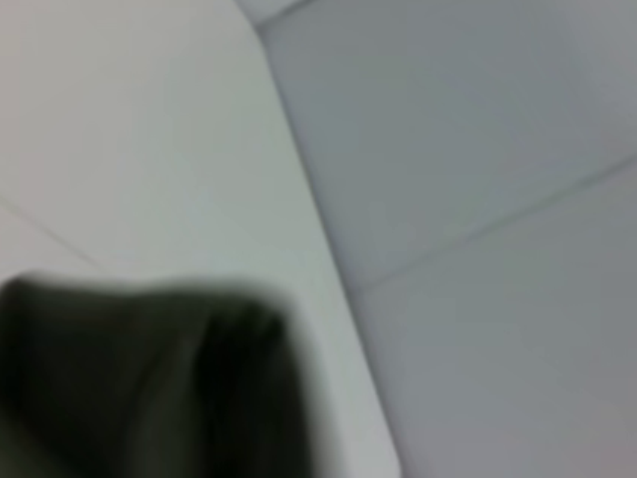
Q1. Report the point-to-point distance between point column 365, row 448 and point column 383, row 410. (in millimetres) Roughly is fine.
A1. around 116 millimetres

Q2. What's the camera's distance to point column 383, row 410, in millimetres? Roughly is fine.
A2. around 818 millimetres

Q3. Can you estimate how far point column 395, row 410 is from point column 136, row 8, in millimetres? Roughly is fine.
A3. around 405 millimetres

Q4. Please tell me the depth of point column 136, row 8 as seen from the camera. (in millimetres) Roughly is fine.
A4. around 665 millimetres

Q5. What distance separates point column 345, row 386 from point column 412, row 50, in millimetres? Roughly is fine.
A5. around 398 millimetres

